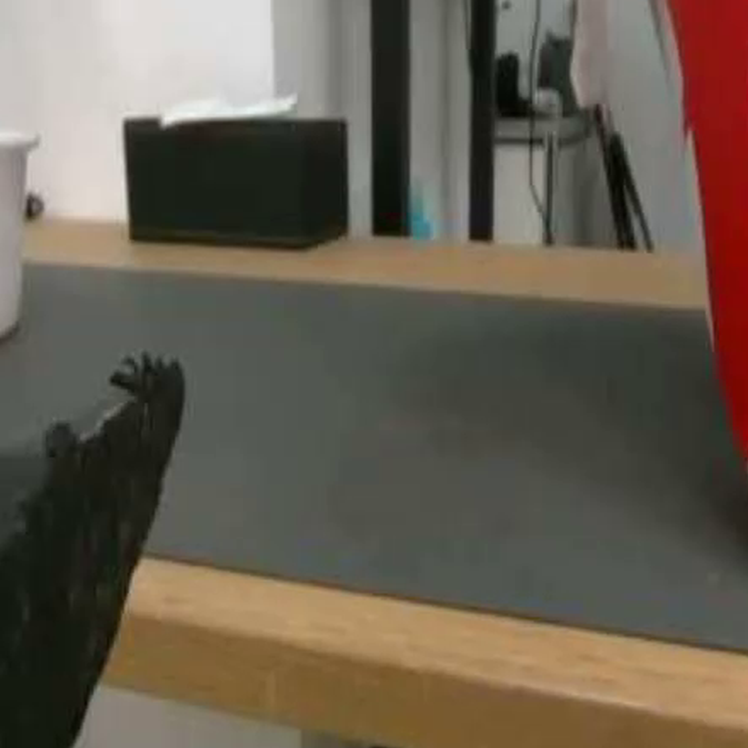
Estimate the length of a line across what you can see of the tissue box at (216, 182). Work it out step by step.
Real span ≈ 22.5 cm
Edges: (126, 182), (345, 182)
Span in the image = 345 − 126 = 219 px
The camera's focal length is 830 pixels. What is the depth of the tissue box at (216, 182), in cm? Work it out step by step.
Depth = focal length × real span ÷ span in the image = 830 × 22.5 ÷ 219 = 85.3 cm
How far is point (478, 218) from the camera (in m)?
1.634
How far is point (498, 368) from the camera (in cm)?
48.9
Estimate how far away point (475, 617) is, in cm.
27.3
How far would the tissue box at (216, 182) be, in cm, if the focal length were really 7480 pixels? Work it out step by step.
Depth = focal length × real span ÷ span in the image = 7480 × 22.5 ÷ 219 = 768.5 cm
